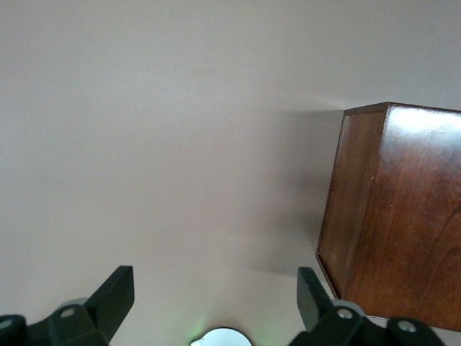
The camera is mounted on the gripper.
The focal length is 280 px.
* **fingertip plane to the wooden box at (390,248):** 26.9 cm
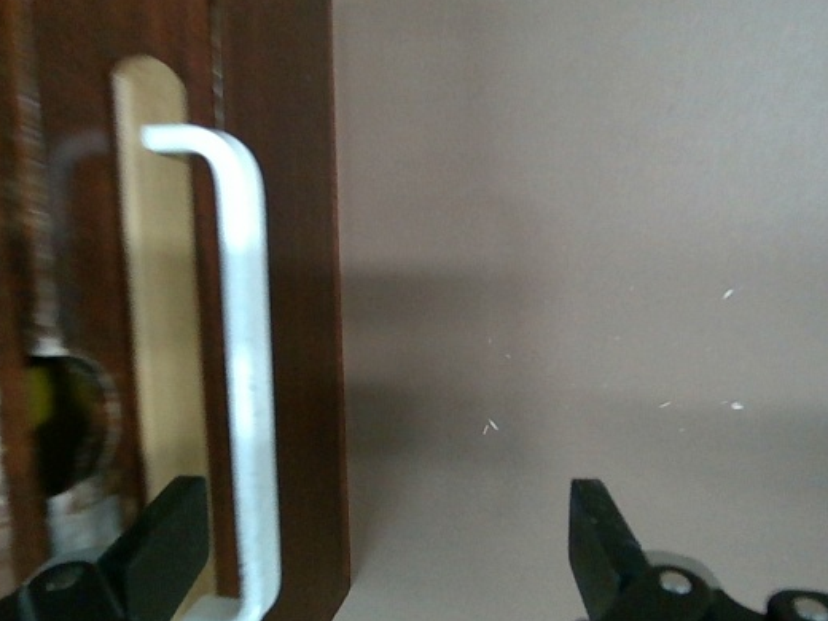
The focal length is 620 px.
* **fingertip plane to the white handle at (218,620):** 3.3 cm
